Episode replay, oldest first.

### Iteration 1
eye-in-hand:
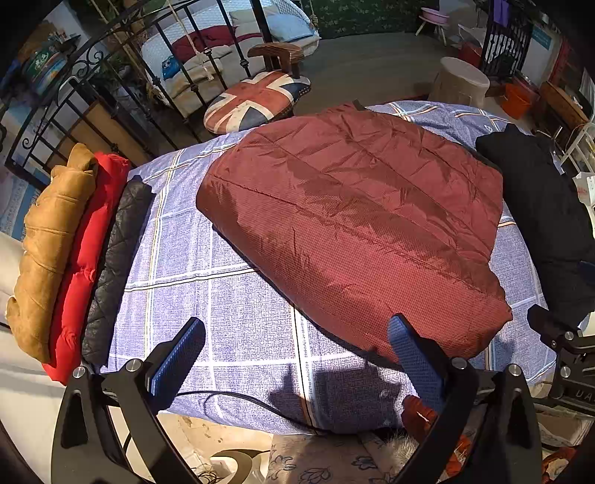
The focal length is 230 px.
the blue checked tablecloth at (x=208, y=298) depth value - 36.3 centimeters
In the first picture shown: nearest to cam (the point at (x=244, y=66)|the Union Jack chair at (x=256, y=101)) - the Union Jack chair at (x=256, y=101)
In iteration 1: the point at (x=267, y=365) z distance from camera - 30.9 centimeters

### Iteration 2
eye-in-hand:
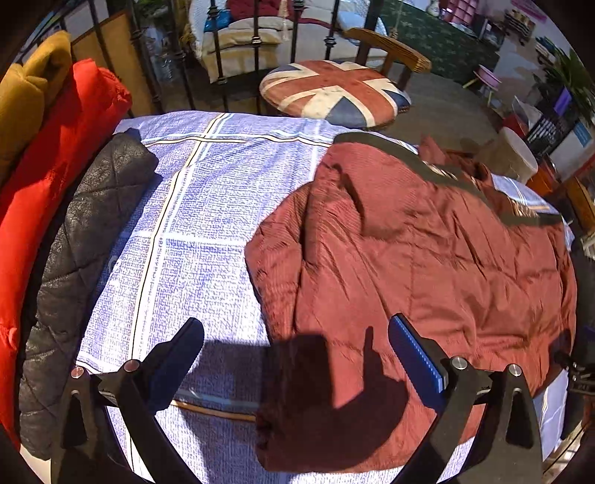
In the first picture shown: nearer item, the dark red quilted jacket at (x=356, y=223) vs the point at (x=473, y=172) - the dark red quilted jacket at (x=356, y=223)
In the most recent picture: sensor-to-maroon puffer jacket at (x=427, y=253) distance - 16.2 centimeters
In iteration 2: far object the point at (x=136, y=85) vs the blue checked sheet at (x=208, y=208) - the point at (x=136, y=85)
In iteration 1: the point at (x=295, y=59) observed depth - 52.4 centimeters
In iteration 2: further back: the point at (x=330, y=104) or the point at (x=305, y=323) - the point at (x=330, y=104)
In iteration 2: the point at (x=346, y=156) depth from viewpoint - 17.6 centimeters
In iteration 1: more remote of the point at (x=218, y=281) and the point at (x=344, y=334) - the point at (x=218, y=281)
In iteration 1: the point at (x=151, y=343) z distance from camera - 33.7 centimeters
